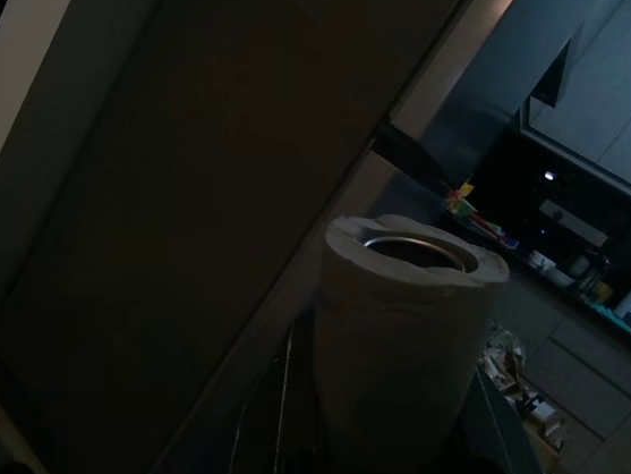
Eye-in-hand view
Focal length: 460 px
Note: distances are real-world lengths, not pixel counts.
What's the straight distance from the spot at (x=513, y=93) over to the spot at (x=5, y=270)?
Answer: 116.2 centimeters.
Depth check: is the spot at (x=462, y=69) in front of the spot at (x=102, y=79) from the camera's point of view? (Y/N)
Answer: Y.
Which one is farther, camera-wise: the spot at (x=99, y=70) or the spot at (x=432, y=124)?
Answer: The spot at (x=99, y=70).
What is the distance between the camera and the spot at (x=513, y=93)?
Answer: 98.5 centimeters.
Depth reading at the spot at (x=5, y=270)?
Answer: 97.1 centimeters.
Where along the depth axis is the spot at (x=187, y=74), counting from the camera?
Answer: 80.1 centimeters.
